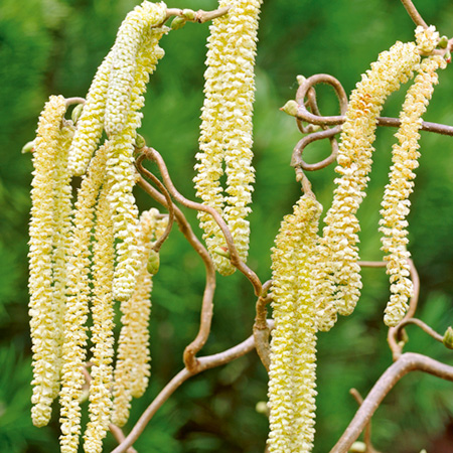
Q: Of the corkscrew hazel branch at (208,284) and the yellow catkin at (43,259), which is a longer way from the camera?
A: corkscrew hazel branch
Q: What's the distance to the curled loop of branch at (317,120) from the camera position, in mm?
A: 187
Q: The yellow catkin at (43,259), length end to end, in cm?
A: 6
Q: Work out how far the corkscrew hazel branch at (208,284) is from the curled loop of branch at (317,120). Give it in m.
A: 0.06
